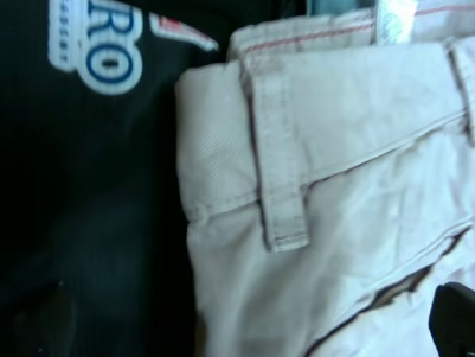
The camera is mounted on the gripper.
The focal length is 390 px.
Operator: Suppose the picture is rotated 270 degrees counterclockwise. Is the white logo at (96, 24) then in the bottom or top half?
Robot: Top
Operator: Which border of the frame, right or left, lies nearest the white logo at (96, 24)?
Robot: Left
